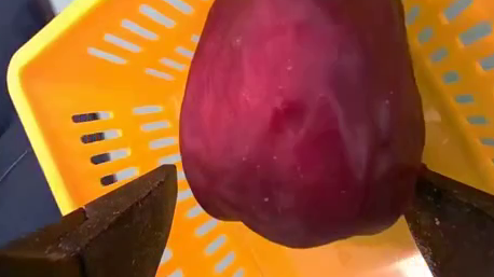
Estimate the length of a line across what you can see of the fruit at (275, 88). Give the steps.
Real size ≈ 5.7 cm
Opposite edges: (186, 88), (416, 88)
Size in the image = 416 - 186 = 230 px
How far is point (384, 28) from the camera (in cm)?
8.0
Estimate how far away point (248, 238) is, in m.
0.151
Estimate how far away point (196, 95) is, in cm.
8.8
